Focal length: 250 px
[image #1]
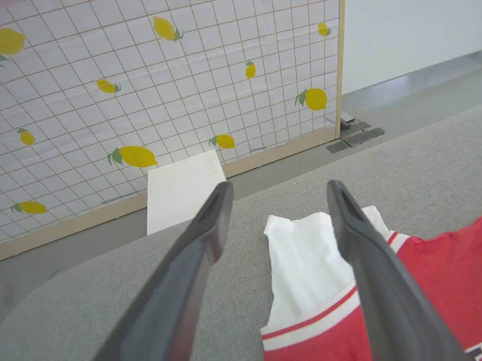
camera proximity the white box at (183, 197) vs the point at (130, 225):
the white box at (183, 197)
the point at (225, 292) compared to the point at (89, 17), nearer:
the point at (225, 292)
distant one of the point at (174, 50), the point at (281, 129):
the point at (281, 129)
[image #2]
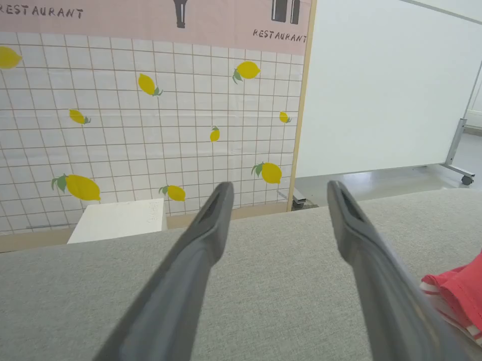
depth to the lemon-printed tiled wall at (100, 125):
28in
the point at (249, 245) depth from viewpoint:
13in
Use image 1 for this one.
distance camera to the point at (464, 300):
7in
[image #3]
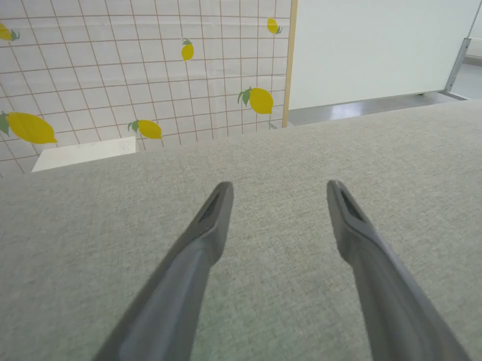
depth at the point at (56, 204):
7in
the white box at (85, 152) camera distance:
26in
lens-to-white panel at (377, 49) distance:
39in
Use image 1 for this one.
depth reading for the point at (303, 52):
27in
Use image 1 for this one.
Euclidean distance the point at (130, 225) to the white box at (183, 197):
12in
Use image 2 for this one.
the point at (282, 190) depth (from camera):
38in
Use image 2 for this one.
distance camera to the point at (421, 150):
51in
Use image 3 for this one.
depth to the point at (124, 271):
5in
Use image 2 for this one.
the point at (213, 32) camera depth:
27in
